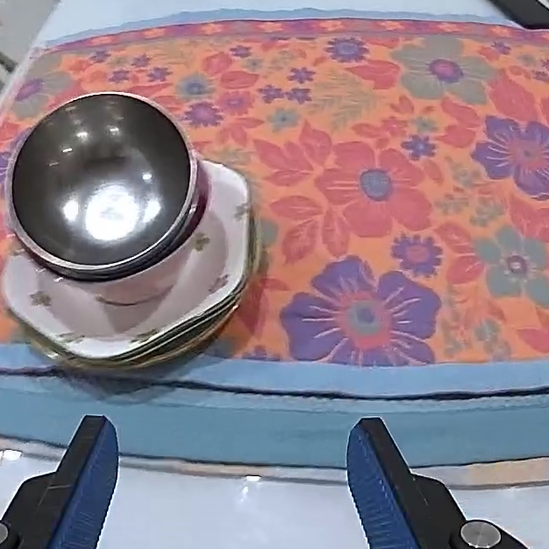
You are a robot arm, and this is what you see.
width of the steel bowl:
4.7 inches
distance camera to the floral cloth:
17.1 inches
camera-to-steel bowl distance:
13.3 inches
